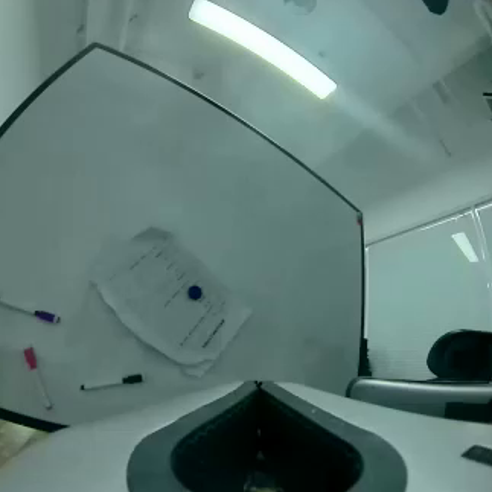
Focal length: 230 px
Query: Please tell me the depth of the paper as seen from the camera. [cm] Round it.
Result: 46
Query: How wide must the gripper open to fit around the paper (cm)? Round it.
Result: 21
